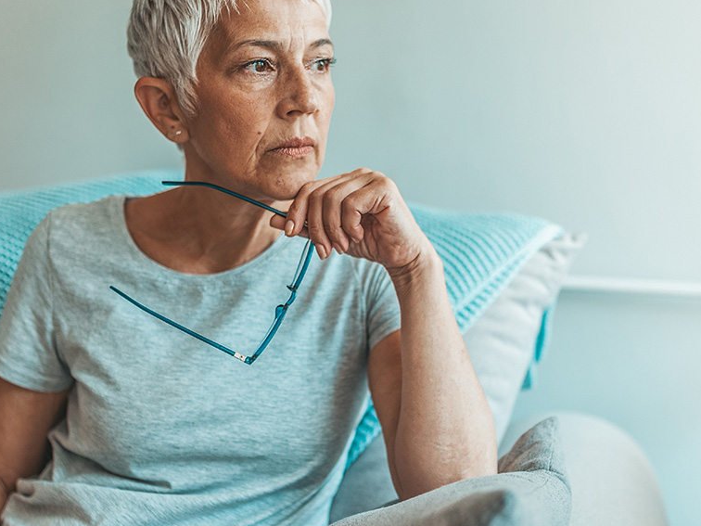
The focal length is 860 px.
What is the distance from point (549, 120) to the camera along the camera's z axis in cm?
144

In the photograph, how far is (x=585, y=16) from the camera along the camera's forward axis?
55.2 inches

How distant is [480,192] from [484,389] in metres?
0.43

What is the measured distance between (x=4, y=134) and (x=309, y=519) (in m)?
1.07

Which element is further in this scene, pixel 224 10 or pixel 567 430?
pixel 567 430

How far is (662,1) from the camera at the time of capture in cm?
136

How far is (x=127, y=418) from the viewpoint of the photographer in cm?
99

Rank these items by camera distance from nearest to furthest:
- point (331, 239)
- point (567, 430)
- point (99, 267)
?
point (331, 239) < point (99, 267) < point (567, 430)

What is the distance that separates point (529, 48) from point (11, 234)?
870mm

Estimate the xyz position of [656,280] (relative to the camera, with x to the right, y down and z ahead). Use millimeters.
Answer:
(515, 30, 1435)

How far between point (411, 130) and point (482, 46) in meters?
0.19

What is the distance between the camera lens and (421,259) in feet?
2.96

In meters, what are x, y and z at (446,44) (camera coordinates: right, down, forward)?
(0.17, -0.38, 1.48)

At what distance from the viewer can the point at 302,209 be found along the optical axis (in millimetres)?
886

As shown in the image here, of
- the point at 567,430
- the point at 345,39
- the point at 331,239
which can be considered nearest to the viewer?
the point at 331,239

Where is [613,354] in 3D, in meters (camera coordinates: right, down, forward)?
(0.46, 0.16, 1.49)

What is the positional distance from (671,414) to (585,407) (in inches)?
5.7

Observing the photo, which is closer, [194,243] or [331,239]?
[331,239]

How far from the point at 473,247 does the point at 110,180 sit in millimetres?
592

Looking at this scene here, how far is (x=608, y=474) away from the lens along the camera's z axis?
1.14 meters

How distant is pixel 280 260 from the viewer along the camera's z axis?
1.04 m

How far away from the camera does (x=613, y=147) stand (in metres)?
1.42
